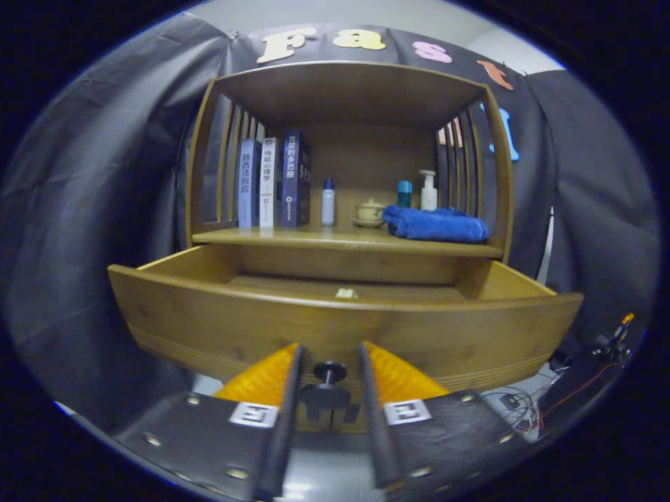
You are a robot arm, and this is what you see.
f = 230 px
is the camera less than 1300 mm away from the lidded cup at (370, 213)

Yes.

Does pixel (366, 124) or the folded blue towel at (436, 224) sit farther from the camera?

pixel (366, 124)

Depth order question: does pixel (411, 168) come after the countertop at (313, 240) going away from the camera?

Yes.

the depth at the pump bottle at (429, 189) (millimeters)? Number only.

561

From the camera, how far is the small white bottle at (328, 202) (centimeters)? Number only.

56.6

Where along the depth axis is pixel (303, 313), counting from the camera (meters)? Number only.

0.141

